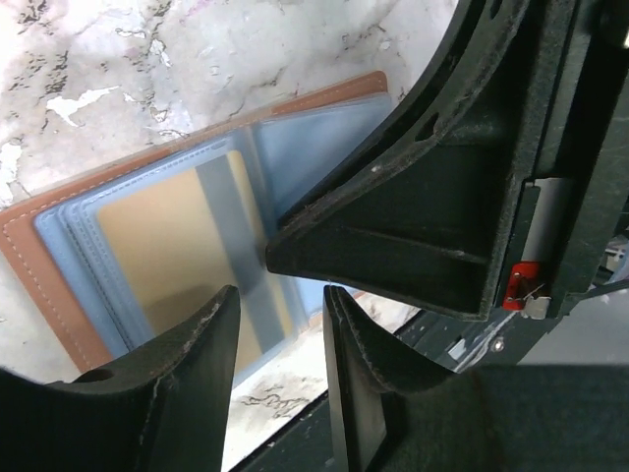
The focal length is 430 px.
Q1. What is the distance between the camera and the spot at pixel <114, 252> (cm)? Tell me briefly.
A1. Estimated at 14.0 cm.

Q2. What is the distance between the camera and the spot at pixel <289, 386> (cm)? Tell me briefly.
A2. Estimated at 21.4 cm.

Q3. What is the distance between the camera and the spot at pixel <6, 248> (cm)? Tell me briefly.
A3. Estimated at 12.6 cm.

